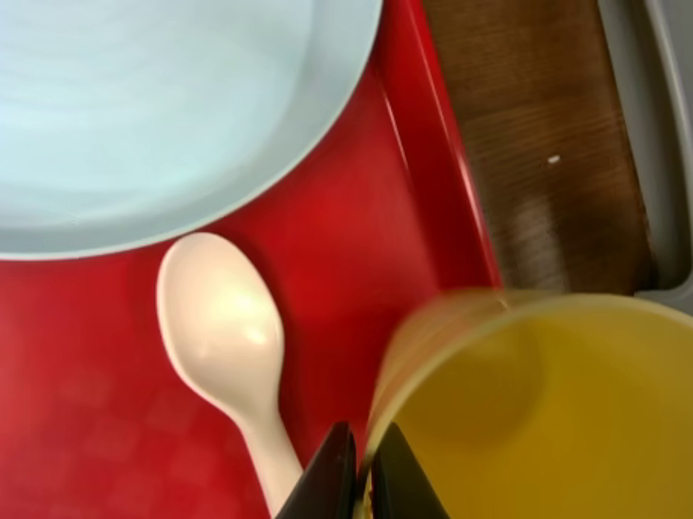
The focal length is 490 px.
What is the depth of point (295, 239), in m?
0.160
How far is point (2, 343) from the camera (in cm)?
13.0
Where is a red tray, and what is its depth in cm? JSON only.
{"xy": [58, 445], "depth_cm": 13.5}
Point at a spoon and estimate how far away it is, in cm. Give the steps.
Position in the image: (219, 317)
Edges: (198, 393), (283, 350)
Size in pixels = sqrt((283 - 198)^2 + (393 - 350)^2) = 95 px
Physical size ≈ 2.7 cm
Depth = focal length * physical size / size in pixels = 490 * 2.7 / 95 = 13.9 cm
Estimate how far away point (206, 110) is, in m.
0.146
